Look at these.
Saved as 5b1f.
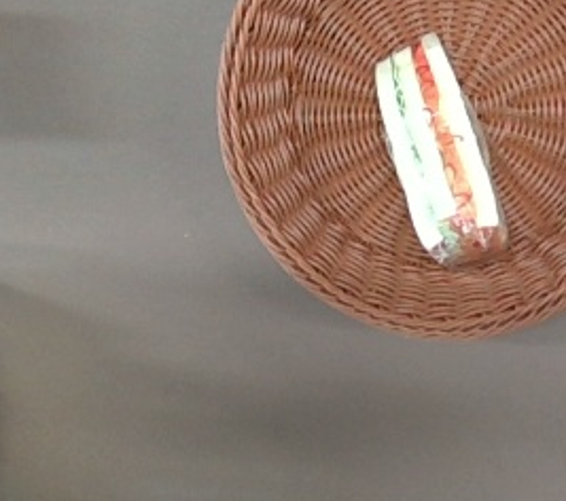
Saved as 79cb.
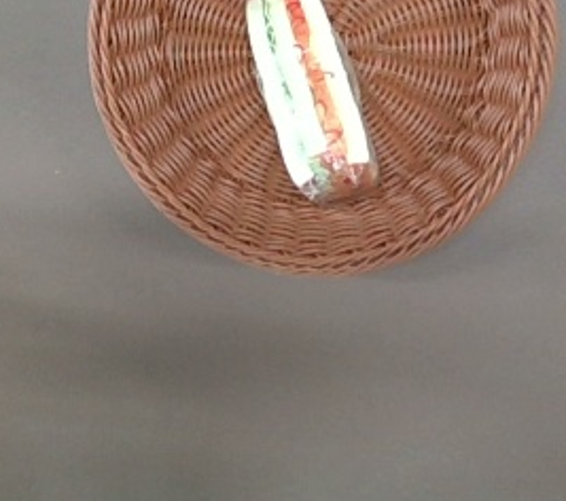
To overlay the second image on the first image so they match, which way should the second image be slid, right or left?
right
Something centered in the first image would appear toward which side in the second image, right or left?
left
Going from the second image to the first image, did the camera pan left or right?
left
